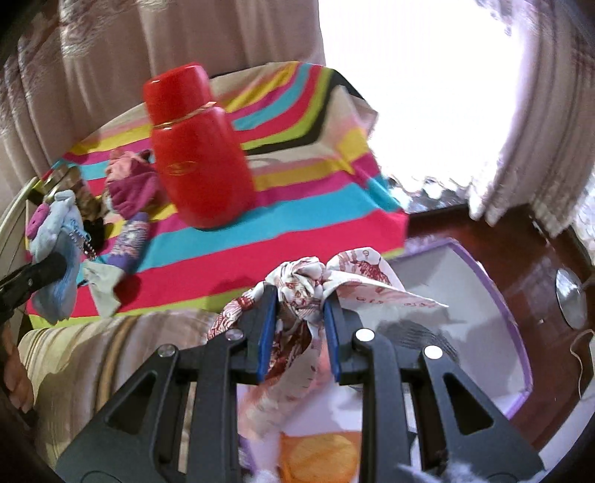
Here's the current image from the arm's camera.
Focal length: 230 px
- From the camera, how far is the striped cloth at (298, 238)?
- 11.7 inches
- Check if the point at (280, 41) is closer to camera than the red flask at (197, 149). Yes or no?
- no
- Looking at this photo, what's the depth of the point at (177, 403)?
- 1.9 inches
